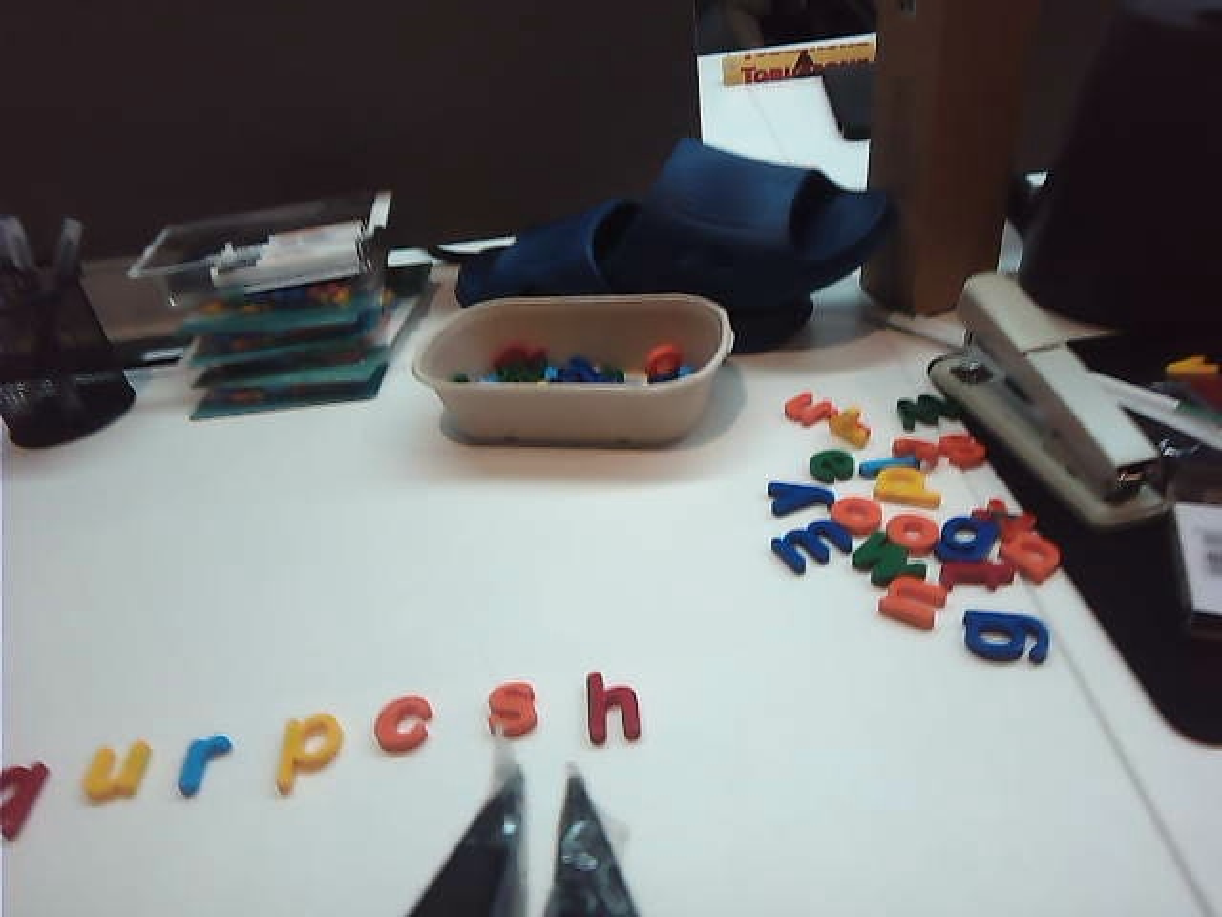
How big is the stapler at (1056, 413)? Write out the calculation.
Real size ~ 14.9 cm
Endpoints: (959, 316), (1157, 515)
Apparent size = sqrt((1157 - 959)**2 + (515 - 316)**2) = 281 px
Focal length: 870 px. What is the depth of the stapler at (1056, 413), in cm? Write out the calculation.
Distance = focal length * real size / apparent size = 870 * 14.9 / 281 = 46.1 cm
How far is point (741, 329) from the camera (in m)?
0.57
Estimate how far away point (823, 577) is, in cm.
40.3
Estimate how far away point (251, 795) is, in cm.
34.3
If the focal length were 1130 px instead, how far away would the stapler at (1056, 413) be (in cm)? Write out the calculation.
Distance = focal length * real size / apparent size = 1130 * 14.9 / 281 = 59.9 cm
